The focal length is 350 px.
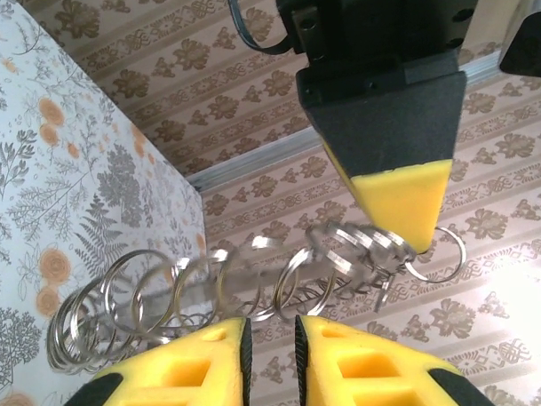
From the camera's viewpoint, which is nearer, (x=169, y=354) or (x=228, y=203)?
(x=169, y=354)

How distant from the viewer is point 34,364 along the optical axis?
0.32 meters

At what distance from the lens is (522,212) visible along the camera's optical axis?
2.104 feet

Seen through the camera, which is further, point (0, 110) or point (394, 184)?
point (0, 110)

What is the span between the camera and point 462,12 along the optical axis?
0.12 metres

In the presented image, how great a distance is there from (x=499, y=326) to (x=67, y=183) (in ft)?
2.27

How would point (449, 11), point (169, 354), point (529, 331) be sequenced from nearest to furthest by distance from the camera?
point (169, 354) → point (449, 11) → point (529, 331)

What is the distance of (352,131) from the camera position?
0.13 metres

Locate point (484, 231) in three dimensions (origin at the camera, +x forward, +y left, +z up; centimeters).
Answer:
(64.9, -40.3, -5.4)

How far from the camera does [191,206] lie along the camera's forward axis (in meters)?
0.81

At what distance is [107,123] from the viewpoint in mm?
586

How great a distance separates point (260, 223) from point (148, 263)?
336 millimetres

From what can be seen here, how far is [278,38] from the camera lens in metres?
0.68

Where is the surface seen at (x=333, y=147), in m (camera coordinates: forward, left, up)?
(0.133, -0.024, 0.021)

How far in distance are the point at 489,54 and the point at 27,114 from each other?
91.9 cm

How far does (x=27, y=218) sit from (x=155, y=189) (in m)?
0.31

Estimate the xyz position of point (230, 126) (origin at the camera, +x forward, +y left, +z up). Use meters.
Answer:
(0.834, 0.096, 0.183)

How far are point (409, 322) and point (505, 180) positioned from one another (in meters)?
0.34

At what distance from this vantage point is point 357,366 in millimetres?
72

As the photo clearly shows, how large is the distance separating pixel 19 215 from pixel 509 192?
790 millimetres

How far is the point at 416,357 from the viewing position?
68 mm

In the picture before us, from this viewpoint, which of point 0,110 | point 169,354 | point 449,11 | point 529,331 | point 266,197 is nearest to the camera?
point 169,354

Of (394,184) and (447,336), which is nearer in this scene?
(394,184)
